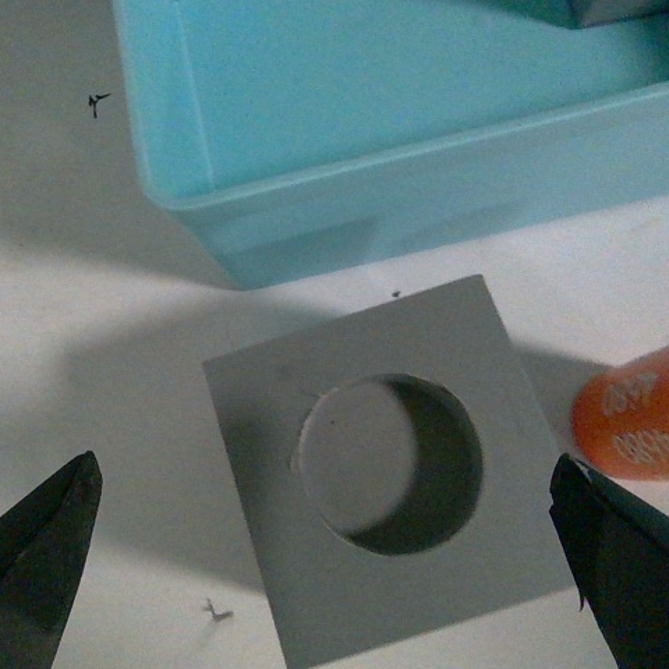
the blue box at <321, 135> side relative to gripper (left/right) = right
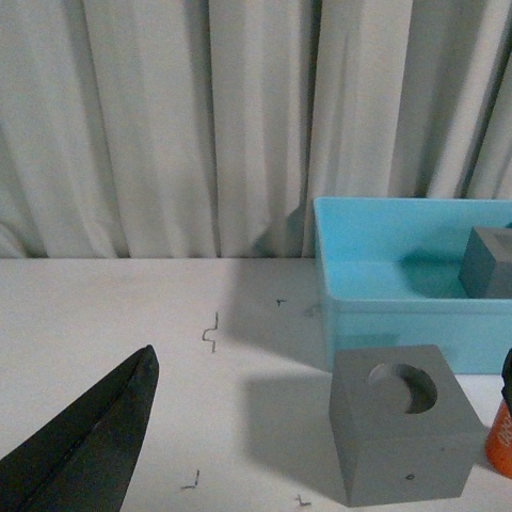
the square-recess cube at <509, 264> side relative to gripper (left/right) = right
